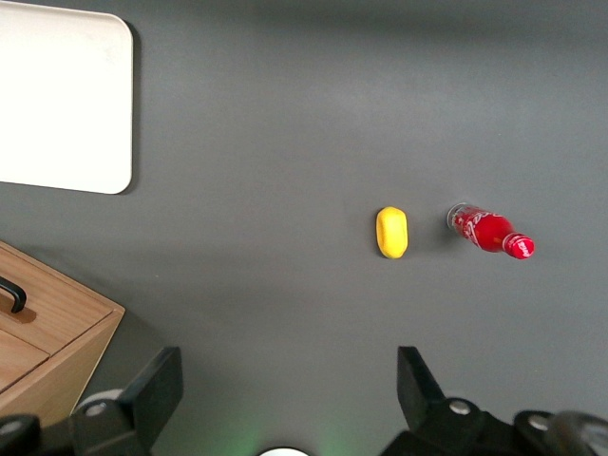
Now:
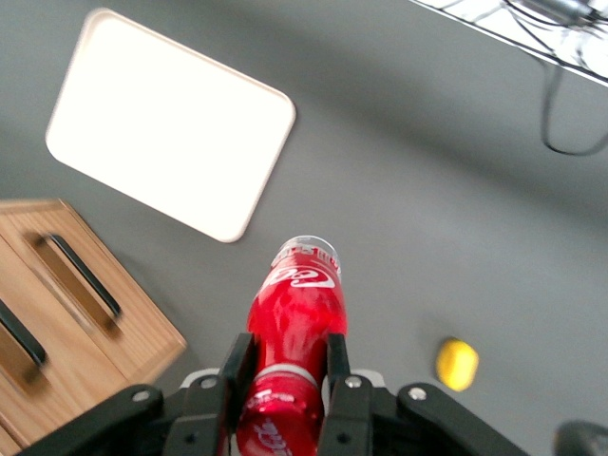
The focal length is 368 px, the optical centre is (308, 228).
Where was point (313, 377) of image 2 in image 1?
moved
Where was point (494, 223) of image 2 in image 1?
[377, 74]
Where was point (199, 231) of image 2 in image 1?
[91, 192]
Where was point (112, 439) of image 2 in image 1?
on the gripper
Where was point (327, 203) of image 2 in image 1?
[204, 116]
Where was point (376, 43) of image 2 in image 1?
out of view
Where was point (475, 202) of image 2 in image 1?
[350, 59]
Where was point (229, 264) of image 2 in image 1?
[134, 215]
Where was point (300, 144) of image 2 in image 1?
[153, 64]
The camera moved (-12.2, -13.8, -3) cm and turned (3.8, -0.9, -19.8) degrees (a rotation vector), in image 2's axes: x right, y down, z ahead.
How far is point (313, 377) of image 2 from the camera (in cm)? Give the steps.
Match in image 1: it moved, so can't triangulate
Depth ≈ 12.4 cm
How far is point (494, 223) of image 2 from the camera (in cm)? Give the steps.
Match in image 1: (377, 74)
Lens distortion: small
Without the rotation = (377, 74) rotated by (-3.8, 0.9, 19.8) degrees = (424, 133)
Disparity in y = 133 − 223 = -90 px
Pixels from centre = 133 − 228 = -95 px
Depth = (focal length × move down − pixels from centre × move ahead) ÷ disparity = (368 × (-13.8) − (-95) × (-3)) ÷ (-90) = (-5078.4 − 285) ÷ (-90) = -5363.4 ÷ (-90) = 59.6 cm
